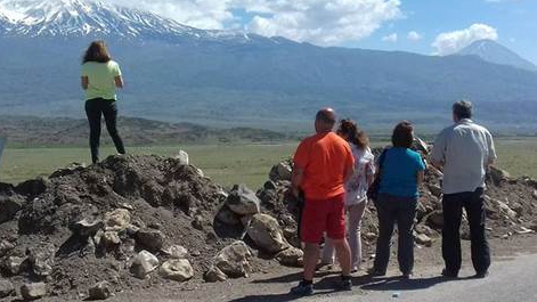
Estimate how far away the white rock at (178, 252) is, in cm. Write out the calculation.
Endpoints: (164, 251), (188, 252)
Actual span: about 28.9 cm
Span in the image = sqrt((188 - 164)^2 + (252 - 251)^2) = 24 px
Focal length: about 820 px
Depth = focal length * actual span / span in the image = 820 * 28.9 / 24 = 987.4 cm
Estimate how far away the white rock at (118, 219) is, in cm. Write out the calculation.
Endpoints: (103, 219), (131, 219)
Actual span: about 32.7 cm
Span in the image = 131 - 103 = 28 px
Depth = focal length * actual span / span in the image = 820 * 32.7 / 28 = 957.6 cm
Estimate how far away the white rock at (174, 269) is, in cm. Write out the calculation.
Endpoints: (159, 269), (193, 269)
Actual span: about 38.6 cm
Span in the image = 193 - 159 = 34 px
Depth = focal length * actual span / span in the image = 820 * 38.6 / 34 = 930.9 cm
